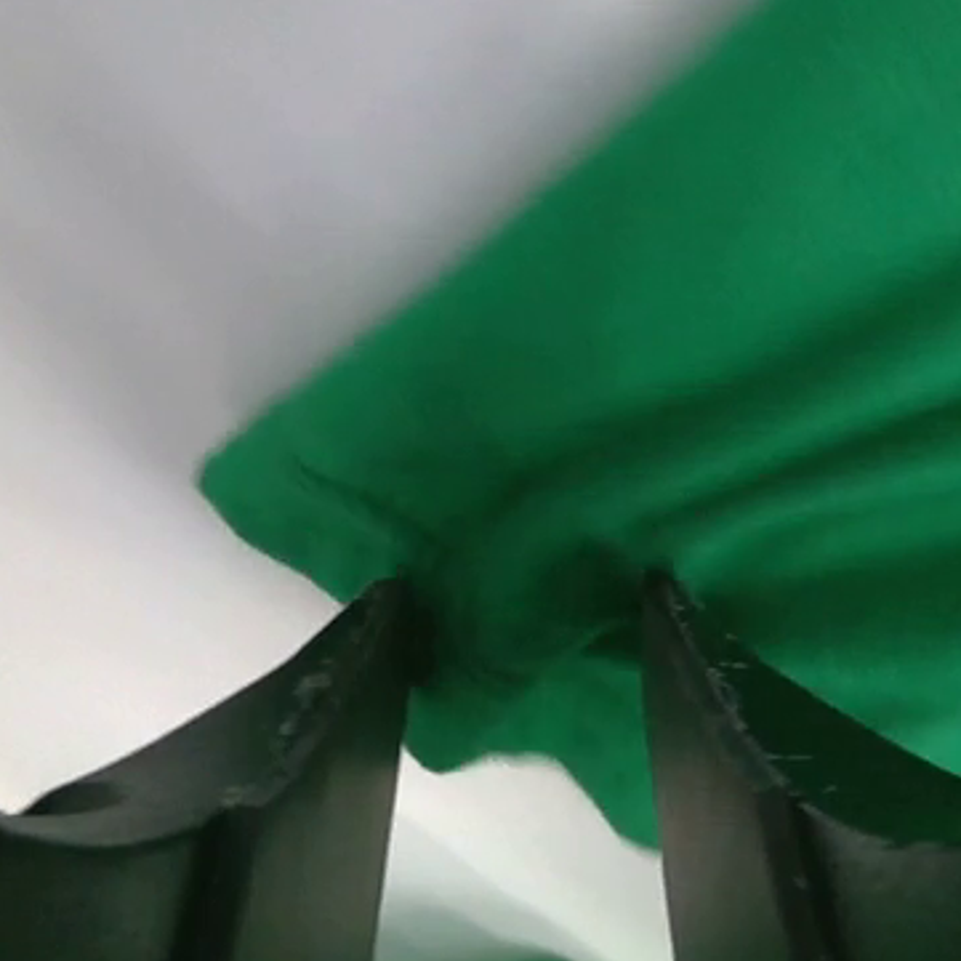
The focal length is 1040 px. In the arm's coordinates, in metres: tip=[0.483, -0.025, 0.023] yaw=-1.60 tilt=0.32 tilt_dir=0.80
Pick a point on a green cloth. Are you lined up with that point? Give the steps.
Green cloth: pixel (946, 328)
Spot straight below the gripper: (509, 589)
Offset right in the image ~ 0.050 m
Offset up in the image ~ 0.048 m
Image right, in the arm's axes = (cos(yaw), sin(yaw)) = (cos(-1.60), sin(-1.60)) = (-0.029, -1.000)
Image up, in the arm's axes = (-sin(yaw), cos(yaw)) = (1.000, -0.029)
Move = offset right * image right + offset up * image up = 0.050 * (-0.029, -1.000) + 0.048 * (1.000, -0.029) = (0.047, -0.051) m
New position = tip + move = (0.483, -0.025) + (0.047, -0.051) = (0.530, -0.076) m
Distance to move = sqrt(0.047**2 + (-0.051)**2) = 0.069 m
Lined up (within 0.02 m)? 0.069 >= 0.02, so no
